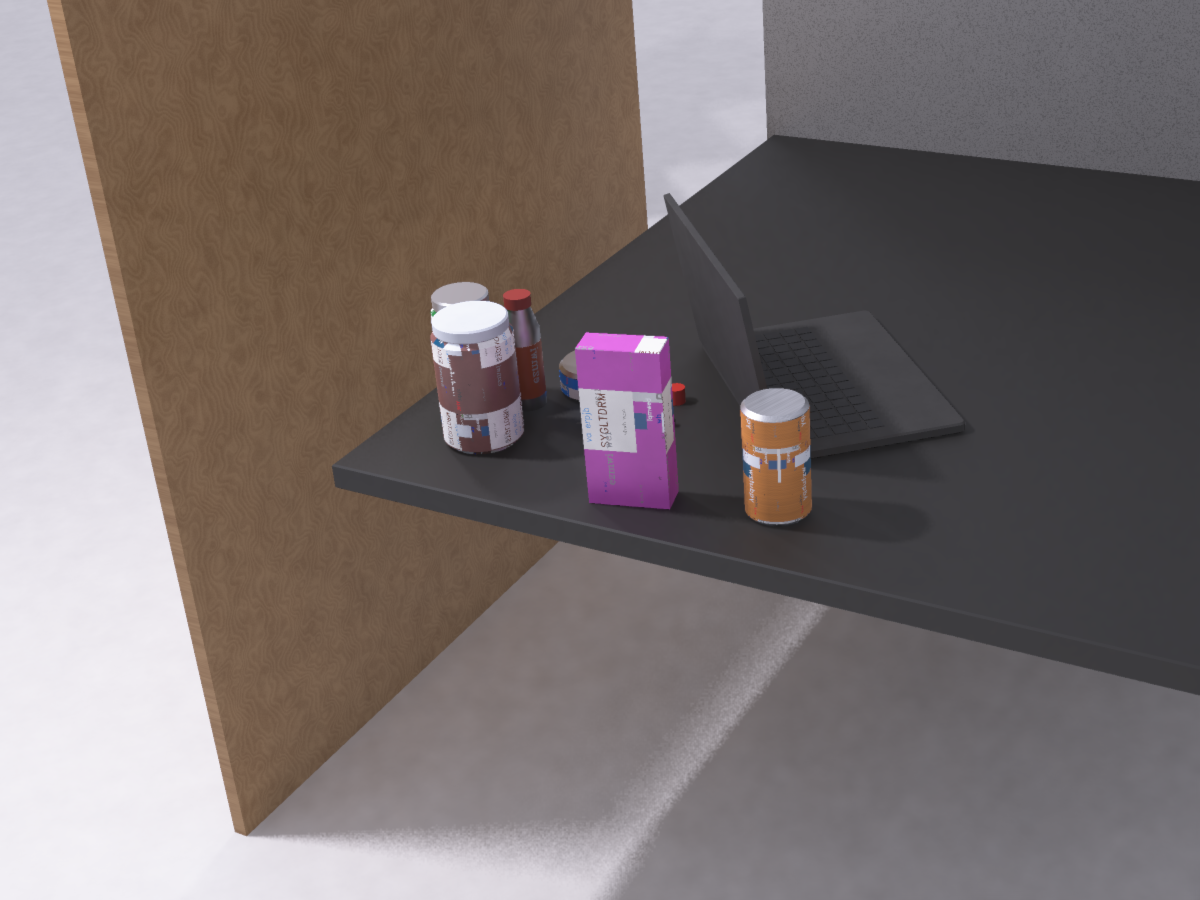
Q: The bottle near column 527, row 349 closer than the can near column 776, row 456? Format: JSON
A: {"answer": false}
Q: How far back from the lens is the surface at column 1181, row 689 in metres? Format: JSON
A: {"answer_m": 1.53}
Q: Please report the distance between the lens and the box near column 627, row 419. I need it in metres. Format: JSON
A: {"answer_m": 1.77}
